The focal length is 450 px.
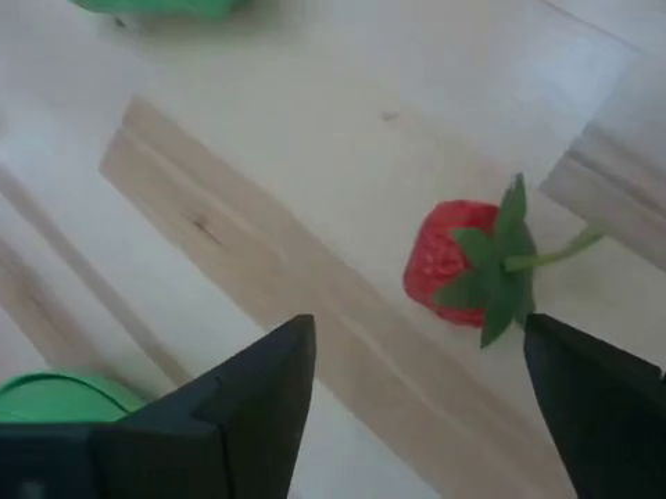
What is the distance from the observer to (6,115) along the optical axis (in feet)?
0.756

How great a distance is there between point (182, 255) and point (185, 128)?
0.161ft

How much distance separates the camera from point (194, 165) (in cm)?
17.8

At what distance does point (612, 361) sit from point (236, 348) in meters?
0.129

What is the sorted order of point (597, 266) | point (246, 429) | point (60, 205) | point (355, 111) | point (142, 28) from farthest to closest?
point (60, 205), point (142, 28), point (355, 111), point (597, 266), point (246, 429)

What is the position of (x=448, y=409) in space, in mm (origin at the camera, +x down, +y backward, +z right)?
(49, -135, 35)

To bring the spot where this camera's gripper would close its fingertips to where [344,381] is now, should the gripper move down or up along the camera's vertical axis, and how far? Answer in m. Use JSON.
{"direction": "down", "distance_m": 0.025}

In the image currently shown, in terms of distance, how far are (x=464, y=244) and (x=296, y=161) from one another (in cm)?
7.6

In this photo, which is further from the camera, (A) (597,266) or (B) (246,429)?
(A) (597,266)

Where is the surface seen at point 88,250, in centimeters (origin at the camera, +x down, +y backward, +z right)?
(0.0, -20.5, -10.5)

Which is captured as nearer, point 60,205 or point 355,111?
point 355,111

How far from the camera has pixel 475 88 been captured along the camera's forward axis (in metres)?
0.130

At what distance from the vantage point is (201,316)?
0.177m

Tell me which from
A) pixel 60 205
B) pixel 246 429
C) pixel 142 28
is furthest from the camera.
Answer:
pixel 60 205

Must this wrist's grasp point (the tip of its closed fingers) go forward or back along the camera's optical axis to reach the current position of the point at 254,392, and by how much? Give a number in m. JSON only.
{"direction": "back", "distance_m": 0.038}

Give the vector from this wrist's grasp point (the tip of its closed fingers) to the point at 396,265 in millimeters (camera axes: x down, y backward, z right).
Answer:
(-14, -35, -2)

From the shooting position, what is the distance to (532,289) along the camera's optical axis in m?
0.120

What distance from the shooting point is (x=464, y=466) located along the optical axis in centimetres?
13.3

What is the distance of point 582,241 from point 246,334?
0.116 metres

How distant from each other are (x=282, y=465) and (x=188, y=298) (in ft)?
0.362

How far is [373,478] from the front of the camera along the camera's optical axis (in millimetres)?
146

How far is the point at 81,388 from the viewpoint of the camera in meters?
0.169

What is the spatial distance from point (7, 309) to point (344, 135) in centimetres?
19.0

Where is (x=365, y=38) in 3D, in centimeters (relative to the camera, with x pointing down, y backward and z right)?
(-6.9, -14.6, 1.1)

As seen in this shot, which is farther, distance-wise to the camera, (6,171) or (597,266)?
(6,171)

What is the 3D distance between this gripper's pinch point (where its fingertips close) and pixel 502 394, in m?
0.041

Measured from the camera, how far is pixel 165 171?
18.5 cm
